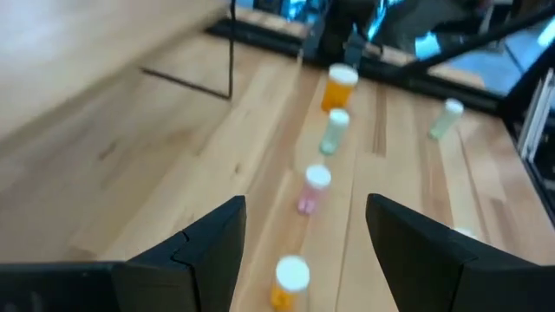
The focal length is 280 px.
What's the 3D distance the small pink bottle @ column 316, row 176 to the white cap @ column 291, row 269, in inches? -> 4.0 in
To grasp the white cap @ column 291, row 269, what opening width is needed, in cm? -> 2.5 cm
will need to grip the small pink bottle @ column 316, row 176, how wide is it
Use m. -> 0.022 m
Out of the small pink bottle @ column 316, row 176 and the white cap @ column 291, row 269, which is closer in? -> The white cap
